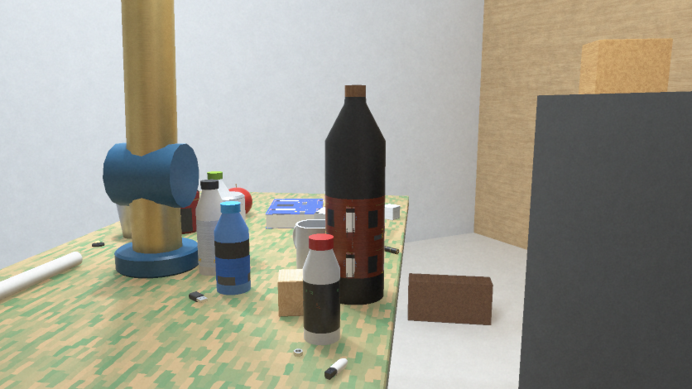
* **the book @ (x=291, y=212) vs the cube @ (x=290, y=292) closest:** The cube.
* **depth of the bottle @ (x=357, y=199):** 734 millimetres.
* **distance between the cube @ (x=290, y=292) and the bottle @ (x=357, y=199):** 156 millimetres.
